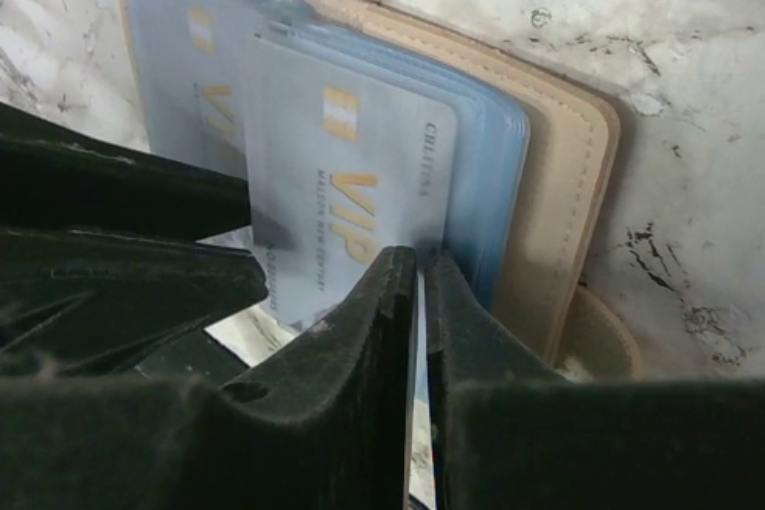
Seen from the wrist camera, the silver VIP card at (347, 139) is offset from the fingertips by 16 millimetres left.
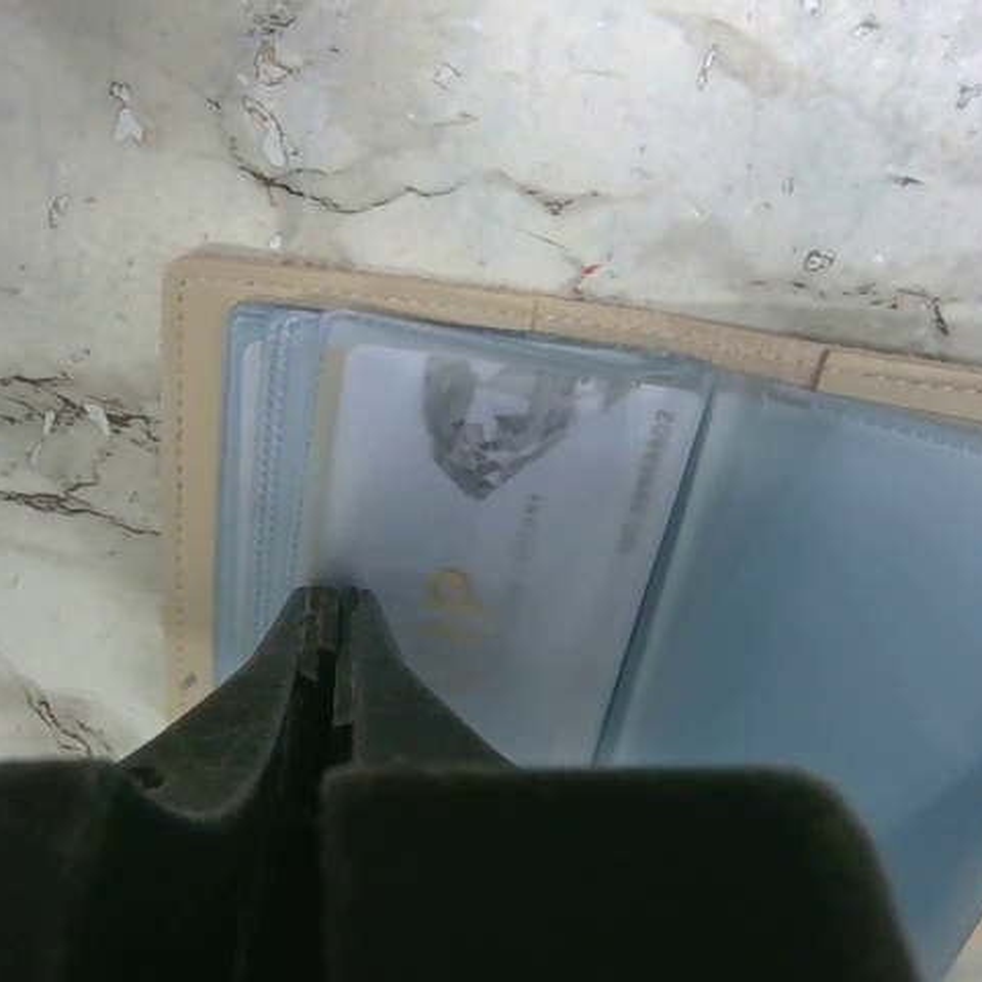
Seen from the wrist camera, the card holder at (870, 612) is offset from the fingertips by 81 millimetres right.
